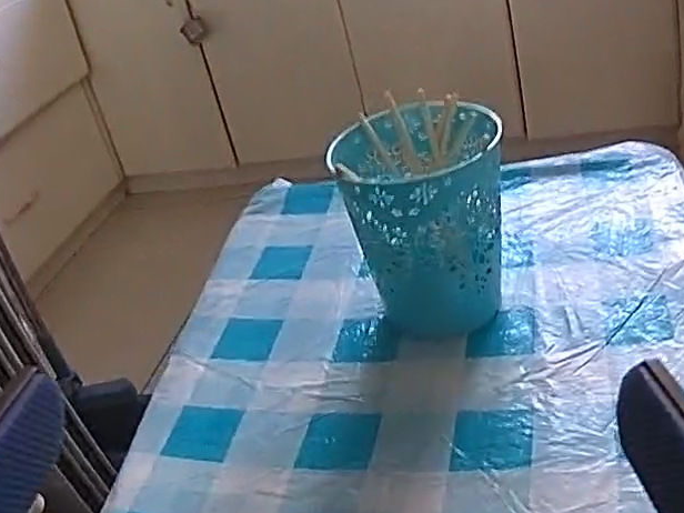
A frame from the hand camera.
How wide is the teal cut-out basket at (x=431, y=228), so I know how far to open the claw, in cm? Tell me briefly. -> The teal cut-out basket at (x=431, y=228) has a width of 11.2cm.
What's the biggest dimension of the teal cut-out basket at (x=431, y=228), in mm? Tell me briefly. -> The real-world length of the teal cut-out basket at (x=431, y=228) comes to approximately 189mm.
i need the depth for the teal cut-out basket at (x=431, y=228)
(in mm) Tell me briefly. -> From the viewpoint of this photo, the teal cut-out basket at (x=431, y=228) is 482mm away.
